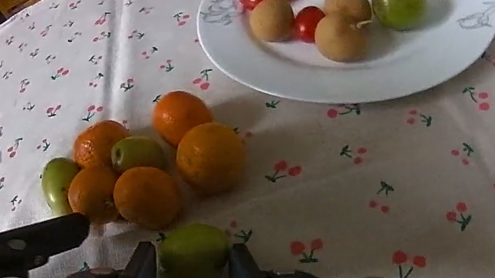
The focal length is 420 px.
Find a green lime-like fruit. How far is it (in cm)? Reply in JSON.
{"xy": [397, 5], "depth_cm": 20.4}
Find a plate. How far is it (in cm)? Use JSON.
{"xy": [403, 64], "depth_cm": 20.2}
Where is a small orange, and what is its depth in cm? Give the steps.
Pixel: (178, 112)
Edge pixels: (156, 130), (200, 99)
Span in the image = √((200 - 156)² + (130 - 99)²) = 54 px
Actual span ≈ 2.9 cm
Depth = focal length · actual span / span in the image = 420 · 2.9 / 54 = 22.6 cm
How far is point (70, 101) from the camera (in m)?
0.31
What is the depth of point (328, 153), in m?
0.20
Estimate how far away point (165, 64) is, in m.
0.29
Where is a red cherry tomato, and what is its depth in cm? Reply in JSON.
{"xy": [306, 20], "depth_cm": 23.3}
